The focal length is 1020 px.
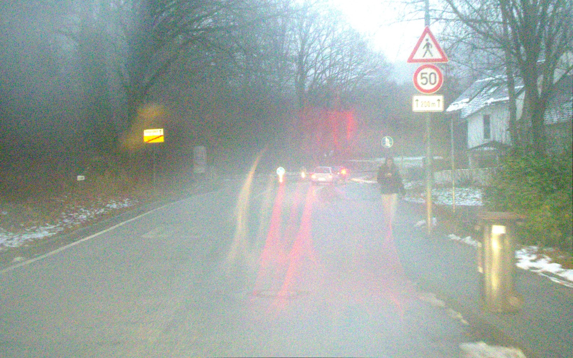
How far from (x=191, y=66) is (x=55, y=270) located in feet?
97.7

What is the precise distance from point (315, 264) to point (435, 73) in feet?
18.9

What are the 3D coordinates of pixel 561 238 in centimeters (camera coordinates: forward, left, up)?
(1627, -440, -100)

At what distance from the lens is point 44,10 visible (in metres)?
26.8

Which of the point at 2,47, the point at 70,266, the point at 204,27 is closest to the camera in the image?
the point at 70,266

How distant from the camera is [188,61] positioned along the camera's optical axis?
146 ft

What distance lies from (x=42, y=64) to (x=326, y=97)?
892 centimetres

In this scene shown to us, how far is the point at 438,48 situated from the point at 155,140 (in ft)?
86.2

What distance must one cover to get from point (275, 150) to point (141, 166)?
37.4m

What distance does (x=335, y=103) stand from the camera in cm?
2031

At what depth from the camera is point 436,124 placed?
2004cm

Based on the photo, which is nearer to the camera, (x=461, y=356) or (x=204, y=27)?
(x=461, y=356)

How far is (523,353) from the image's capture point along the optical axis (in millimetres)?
7937

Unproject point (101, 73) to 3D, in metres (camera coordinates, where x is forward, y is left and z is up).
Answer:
(42.21, 7.55, 4.18)

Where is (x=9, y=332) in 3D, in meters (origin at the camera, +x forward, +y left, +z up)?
(9.48, 2.55, -1.45)

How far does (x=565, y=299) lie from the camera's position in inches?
428

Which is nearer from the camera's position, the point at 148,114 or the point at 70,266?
the point at 70,266

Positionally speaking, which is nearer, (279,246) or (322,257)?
(322,257)

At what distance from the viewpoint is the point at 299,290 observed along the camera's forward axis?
13011 millimetres

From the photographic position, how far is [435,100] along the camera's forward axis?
19960 millimetres

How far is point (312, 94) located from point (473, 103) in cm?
313

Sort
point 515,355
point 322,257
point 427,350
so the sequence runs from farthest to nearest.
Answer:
point 322,257
point 427,350
point 515,355

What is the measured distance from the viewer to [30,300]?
38.2 feet
